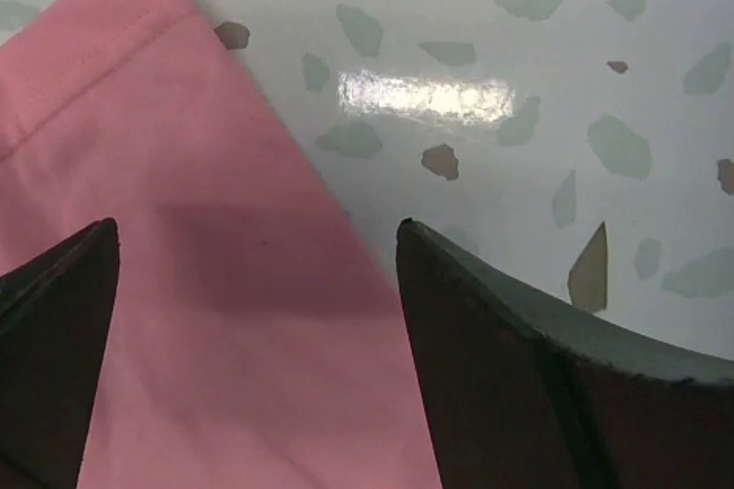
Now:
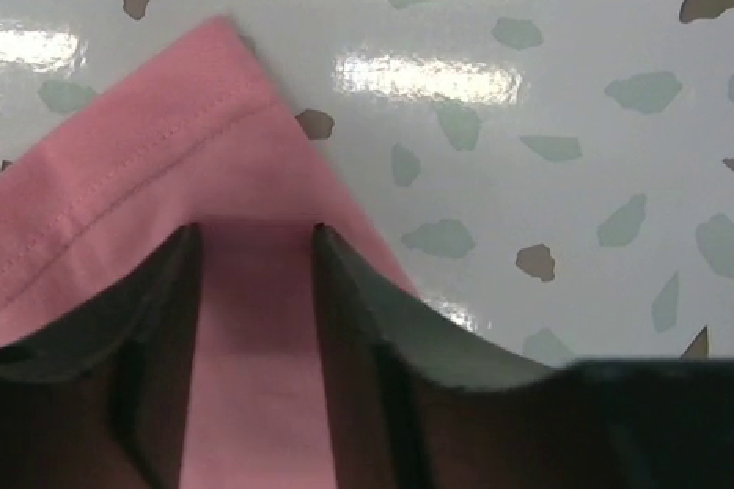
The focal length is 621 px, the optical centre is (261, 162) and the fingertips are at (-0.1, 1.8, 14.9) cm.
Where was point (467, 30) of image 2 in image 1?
out of view
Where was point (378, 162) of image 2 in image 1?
[291, 69]
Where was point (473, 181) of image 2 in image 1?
[379, 85]
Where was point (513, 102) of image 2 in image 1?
[411, 12]
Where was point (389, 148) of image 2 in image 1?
[300, 56]
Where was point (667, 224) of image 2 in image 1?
[560, 124]
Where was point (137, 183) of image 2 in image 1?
[75, 92]
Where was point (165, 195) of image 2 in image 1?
[102, 103]
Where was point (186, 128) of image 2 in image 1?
[117, 40]
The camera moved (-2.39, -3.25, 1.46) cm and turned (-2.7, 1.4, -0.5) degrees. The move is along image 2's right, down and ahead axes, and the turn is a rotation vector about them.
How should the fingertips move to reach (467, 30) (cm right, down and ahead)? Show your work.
In image 1: out of view, so can't triangulate
Depth ≈ 14.3 cm
Right of the camera = (x − centre x) × depth ÷ focal length = (467 − 261) × 14.3 ÷ 621 = 4.7 cm
Down from the camera = (y − centre y) × depth ÷ focal length = (30 − 162) × 14.3 ÷ 621 = -3.0 cm
Offset = (right, down, depth) − fingertips = (4.7, -3.0, 14.3) − (-0.1, 1.8, 14.9) = (4.8, -4.8, -0.6) cm
Would the fingertips close on that exact spot? no
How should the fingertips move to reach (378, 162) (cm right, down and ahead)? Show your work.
In image 1: (291, 69)
Lens distortion: small
With the camera's turn undone = (291, 69) rotated by (2.7, -1.4, 0.5) degrees = (277, 39)
Parallax in y = 39 − 162 = -123 px
Pixels from centre = 39 − 162 = -123 px
Depth = (focal length × move down − pixels from centre × move ahead) ÷ parallax = (621 × (-3.25) − (-123) × 1.46) ÷ (-123) = (-2018.25 − (-179.58)) ÷ (-123) = -1838.67 ÷ (-123) = 14.9 cm
Right of the camera = (x − centre x) × depth ÷ focal length = (378 − 261) × 14.9 ÷ 621 = 2.8 cm
Down from the camera = (y − centre y) × depth ÷ focal length = (162 − 162) × 14.9 ÷ 621 = 0.0 cm
Offset = (right, down, depth) − fingertips = (2.8, 0.0, 14.9) − (-0.1, 1.8, 14.9) = (2.9, -1.8, 0.0) cm
Would the fingertips close on that exact spot? maybe
